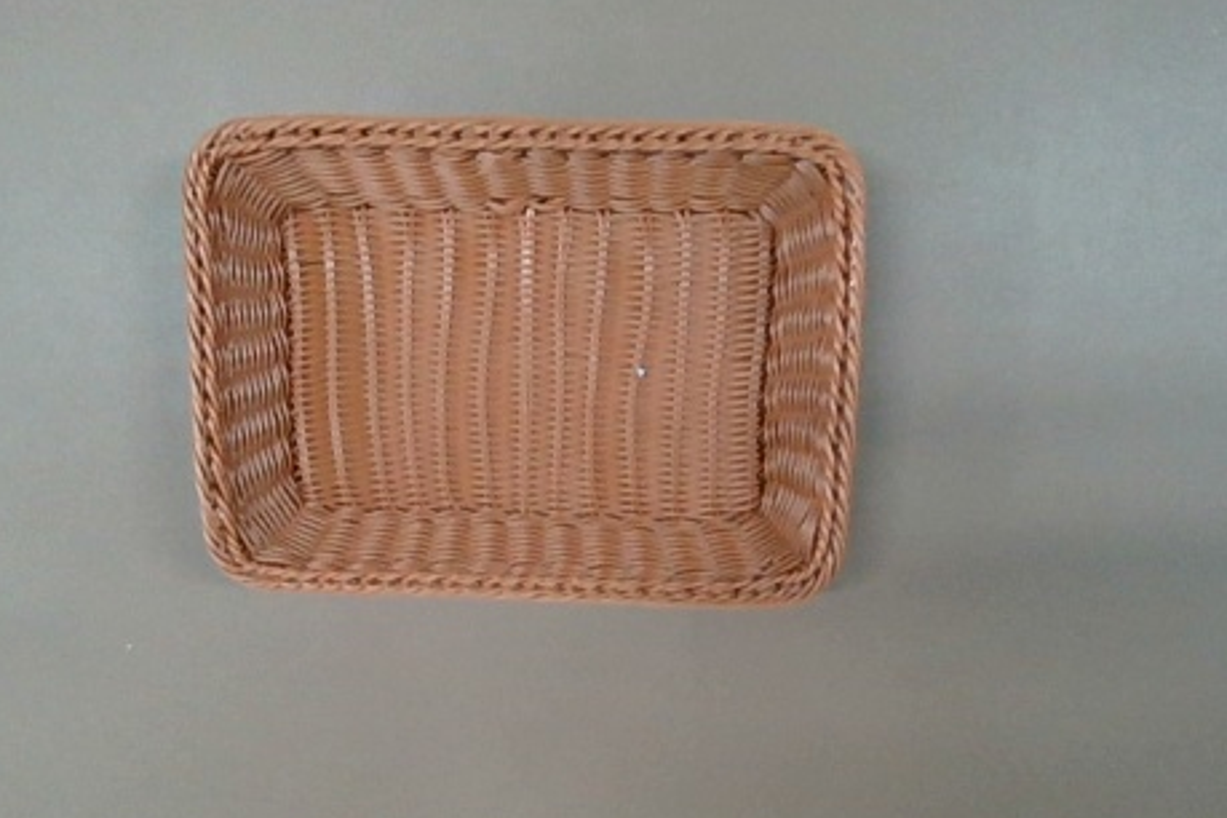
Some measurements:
- Give me the longest visible dimension of the brown basket. Tell me briefly.
- Physically, the brown basket is about 345 millimeters in length.
- What's the minimum gripper opening that fits around the brown basket? Tell me briefly.
- Edge to edge, the brown basket spans 244 millimeters.
- How much distance separates the camera from the brown basket? Tell me briefly.
- Measured from the camera, the brown basket is 593 millimeters away.
